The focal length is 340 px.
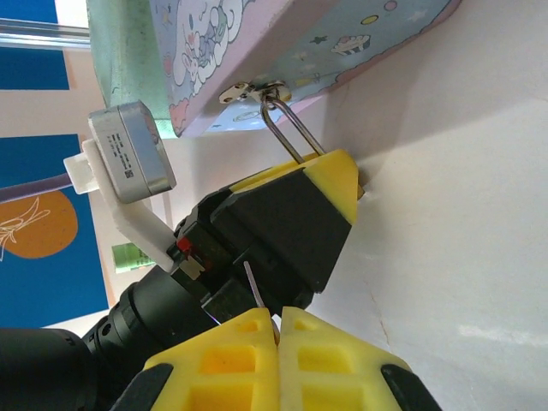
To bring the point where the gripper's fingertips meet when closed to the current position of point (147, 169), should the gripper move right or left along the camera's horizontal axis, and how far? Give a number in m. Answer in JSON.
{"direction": "left", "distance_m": 0.058}

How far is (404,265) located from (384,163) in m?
0.054

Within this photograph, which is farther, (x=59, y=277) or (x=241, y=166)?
(x=59, y=277)

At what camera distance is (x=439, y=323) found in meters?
0.161

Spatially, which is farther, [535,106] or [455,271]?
[455,271]

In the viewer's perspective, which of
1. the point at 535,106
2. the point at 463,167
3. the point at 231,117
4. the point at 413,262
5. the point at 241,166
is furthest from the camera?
the point at 241,166

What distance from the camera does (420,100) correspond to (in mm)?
151

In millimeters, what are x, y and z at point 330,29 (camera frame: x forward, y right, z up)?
(126, 22, 66)

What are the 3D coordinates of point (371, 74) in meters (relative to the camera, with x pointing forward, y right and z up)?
(0.172, 0.051, 0.068)

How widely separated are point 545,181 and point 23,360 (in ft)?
0.642

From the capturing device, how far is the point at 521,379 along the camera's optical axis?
0.133 metres

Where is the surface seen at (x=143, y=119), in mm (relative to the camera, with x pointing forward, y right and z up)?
(153, -59, 39)

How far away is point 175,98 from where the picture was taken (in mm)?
225

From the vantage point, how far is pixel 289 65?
0.151 meters

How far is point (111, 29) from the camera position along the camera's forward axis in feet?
1.082

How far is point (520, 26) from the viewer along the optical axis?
4.50 inches

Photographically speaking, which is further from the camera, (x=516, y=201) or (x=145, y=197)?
(x=145, y=197)

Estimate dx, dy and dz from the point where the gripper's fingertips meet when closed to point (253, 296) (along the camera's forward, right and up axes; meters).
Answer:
(0.048, -0.010, -0.005)

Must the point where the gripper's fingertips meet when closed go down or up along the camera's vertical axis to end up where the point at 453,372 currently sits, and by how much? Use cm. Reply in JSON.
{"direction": "down", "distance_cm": 4.6}

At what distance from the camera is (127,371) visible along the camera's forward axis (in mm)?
163

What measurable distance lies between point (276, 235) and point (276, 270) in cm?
1.7

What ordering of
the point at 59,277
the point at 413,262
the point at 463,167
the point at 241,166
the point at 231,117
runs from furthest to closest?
1. the point at 59,277
2. the point at 241,166
3. the point at 231,117
4. the point at 413,262
5. the point at 463,167

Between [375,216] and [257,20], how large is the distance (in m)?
0.116

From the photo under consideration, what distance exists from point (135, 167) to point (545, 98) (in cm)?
16.0

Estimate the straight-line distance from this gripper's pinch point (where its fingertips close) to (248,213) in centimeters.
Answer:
5.8

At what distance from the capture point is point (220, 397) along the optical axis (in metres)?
0.061

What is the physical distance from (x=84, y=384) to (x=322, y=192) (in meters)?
0.129
